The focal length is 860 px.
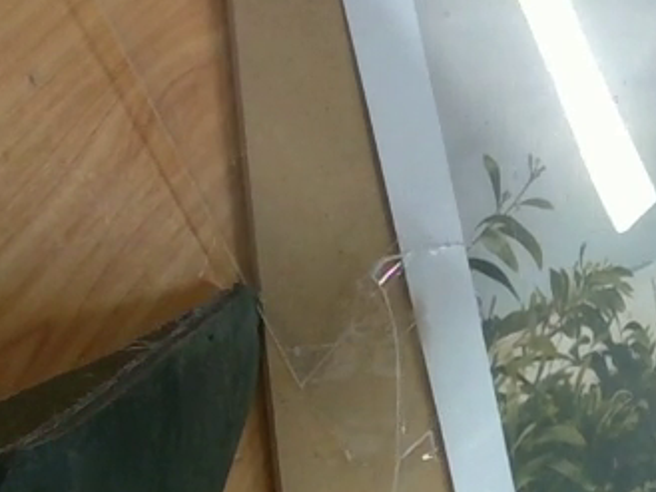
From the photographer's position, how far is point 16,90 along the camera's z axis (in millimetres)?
140

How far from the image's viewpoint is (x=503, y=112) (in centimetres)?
18.5

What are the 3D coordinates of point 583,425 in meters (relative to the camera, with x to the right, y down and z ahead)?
(0.061, 0.043, 0.202)

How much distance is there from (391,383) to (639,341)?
7.5 centimetres

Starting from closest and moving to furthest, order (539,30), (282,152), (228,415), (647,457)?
(228,415), (282,152), (539,30), (647,457)

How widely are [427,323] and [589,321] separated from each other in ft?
0.158

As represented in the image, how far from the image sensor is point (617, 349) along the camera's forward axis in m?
0.207

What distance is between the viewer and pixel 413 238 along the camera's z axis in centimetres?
17.5

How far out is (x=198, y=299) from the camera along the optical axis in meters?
0.155

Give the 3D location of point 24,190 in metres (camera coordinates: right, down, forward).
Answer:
(-0.045, -0.009, 0.141)

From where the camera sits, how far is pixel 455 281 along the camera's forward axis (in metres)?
0.181

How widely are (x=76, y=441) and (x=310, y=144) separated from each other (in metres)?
0.083

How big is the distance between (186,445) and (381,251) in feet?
0.204

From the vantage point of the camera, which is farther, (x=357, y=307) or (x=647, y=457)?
(x=647, y=457)

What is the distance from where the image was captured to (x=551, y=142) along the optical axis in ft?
0.630

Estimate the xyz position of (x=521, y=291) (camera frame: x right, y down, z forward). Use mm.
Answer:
(43, 10, 190)

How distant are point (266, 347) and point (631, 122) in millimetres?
108

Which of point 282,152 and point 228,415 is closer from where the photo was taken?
point 228,415

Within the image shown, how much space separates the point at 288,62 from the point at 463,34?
0.135 ft

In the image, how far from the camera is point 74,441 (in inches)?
3.62

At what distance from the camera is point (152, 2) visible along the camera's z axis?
0.149 m

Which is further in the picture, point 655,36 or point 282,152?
point 655,36

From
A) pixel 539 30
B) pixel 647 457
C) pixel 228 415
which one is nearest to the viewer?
pixel 228 415
